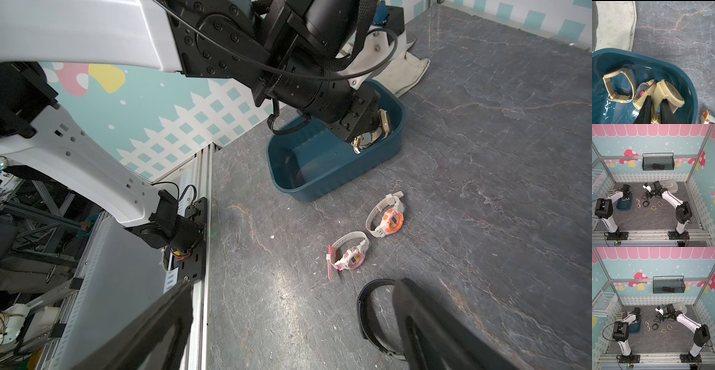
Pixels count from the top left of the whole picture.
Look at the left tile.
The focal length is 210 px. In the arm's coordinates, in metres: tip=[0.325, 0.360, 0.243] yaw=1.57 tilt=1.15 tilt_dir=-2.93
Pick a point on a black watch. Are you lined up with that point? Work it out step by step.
Black watch: pixel (372, 314)
Spot straight below the gripper: (369, 326)
Gap right in the image: about 0.004 m
Gap up in the image: about 0.014 m
Image right, in the arm's axes = (cos(yaw), sin(yaw)) = (cos(1.57), sin(1.57)) = (0.001, 1.000)
Image up, in the arm's axes = (-sin(yaw), cos(yaw)) = (-1.000, 0.001)
Move = gap right * image right + gap up * image up = 0.004 * (0.001, 1.000) + 0.014 * (-1.000, 0.001) = (-0.014, 0.004) m
Target = tip + move = (0.325, 0.360) + (-0.014, 0.004) = (0.311, 0.364) m
Distance to move = sqrt((-0.014)^2 + 0.004^2) = 0.015 m
Lined up (within 0.02 m)? 0.015 < 0.02, so yes
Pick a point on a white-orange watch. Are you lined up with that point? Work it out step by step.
White-orange watch: pixel (385, 221)
Spot straight below the gripper: (369, 326)
Gap right in the image: about 0.049 m
Gap up in the image: about 0.113 m
Image right, in the arm's axes = (cos(yaw), sin(yaw)) = (cos(1.57), sin(1.57)) = (0.001, 1.000)
Image up, in the arm's axes = (-sin(yaw), cos(yaw)) = (-1.000, 0.001)
Move = gap right * image right + gap up * image up = 0.049 * (0.001, 1.000) + 0.113 * (-1.000, 0.001) = (-0.113, 0.049) m
Target = tip + move = (0.325, 0.360) + (-0.113, 0.049) = (0.212, 0.409) m
Distance to move = sqrt((-0.113)^2 + 0.049^2) = 0.123 m
Lined up (within 0.02 m)? 0.123 >= 0.02, so no
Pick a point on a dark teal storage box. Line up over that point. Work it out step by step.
Dark teal storage box: pixel (336, 179)
Spot straight below the gripper: (369, 326)
Gap right in the image: about -0.009 m
Gap up in the image: about 0.194 m
Image right, in the arm's axes = (cos(yaw), sin(yaw)) = (cos(1.57), sin(1.57)) = (0.001, 1.000)
Image up, in the arm's axes = (-sin(yaw), cos(yaw)) = (-1.000, 0.001)
Move = gap right * image right + gap up * image up = -0.009 * (0.001, 1.000) + 0.194 * (-1.000, 0.001) = (-0.194, -0.009) m
Target = tip + move = (0.325, 0.360) + (-0.194, -0.009) = (0.131, 0.351) m
Distance to move = sqrt((-0.194)^2 + (-0.009)^2) = 0.194 m
Already lined up (within 0.02 m)? 0.194 >= 0.02, so no
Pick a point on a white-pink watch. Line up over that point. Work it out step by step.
White-pink watch: pixel (349, 256)
Spot straight below the gripper: (369, 326)
Gap right in the image: about -0.008 m
Gap up in the image: about 0.075 m
Image right, in the arm's axes = (cos(yaw), sin(yaw)) = (cos(1.57), sin(1.57)) = (0.001, 1.000)
Image up, in the arm's axes = (-sin(yaw), cos(yaw)) = (-1.000, 0.001)
Move = gap right * image right + gap up * image up = -0.008 * (0.001, 1.000) + 0.075 * (-1.000, 0.001) = (-0.075, -0.008) m
Target = tip + move = (0.325, 0.360) + (-0.075, -0.008) = (0.250, 0.352) m
Distance to move = sqrt((-0.075)^2 + (-0.008)^2) = 0.075 m
Already lined up (within 0.02 m)? 0.075 >= 0.02, so no
